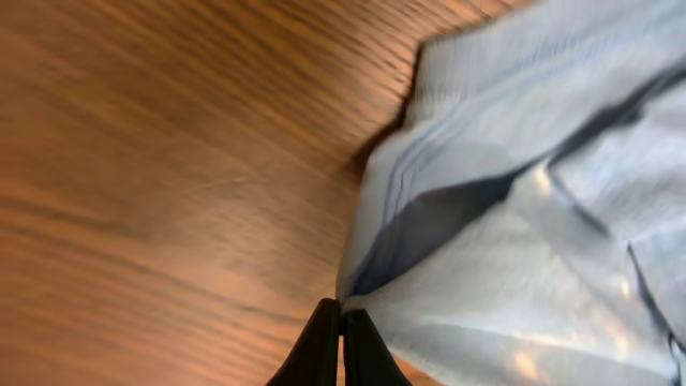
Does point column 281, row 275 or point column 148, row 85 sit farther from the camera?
point column 281, row 275
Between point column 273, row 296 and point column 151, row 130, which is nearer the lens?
point column 151, row 130
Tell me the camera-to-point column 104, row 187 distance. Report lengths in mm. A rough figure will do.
127 mm
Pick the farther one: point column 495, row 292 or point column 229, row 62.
point column 495, row 292
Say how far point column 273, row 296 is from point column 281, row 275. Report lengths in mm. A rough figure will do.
11 mm
